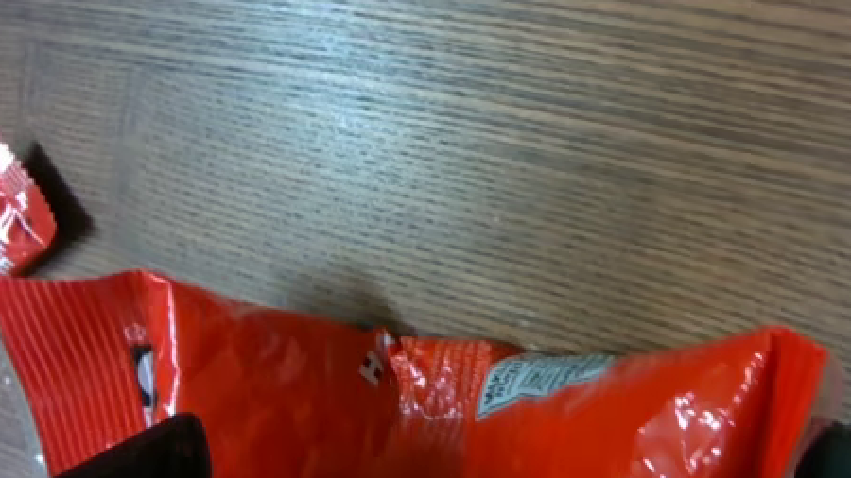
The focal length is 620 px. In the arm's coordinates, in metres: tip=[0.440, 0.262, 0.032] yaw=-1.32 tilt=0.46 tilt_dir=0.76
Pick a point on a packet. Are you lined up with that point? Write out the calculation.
Packet: pixel (409, 448)
Going straight down, the gripper lands at: (516, 422)
Error right in the picture ≈ -0.025 m
Error up in the picture ≈ -0.011 m
Picture right, in the arm's axes = (cos(yaw), sin(yaw)) = (cos(-1.32), sin(-1.32)) = (0.248, -0.969)
Picture up, in the arm's axes = (-sin(yaw), cos(yaw)) = (0.969, 0.248)
Move = error right × picture right + error up × picture up = -0.025 × (0.248, -0.969) + (-0.011) × (0.969, 0.248) = (-0.017, 0.021) m
Target = tip + move = (0.440, 0.262) + (-0.017, 0.021) = (0.423, 0.283) m
Length of the move = √((-0.017)² + 0.021²) = 0.027 m
Lined up (within 0.02 m)? 0.027 ≥ 0.02, so no
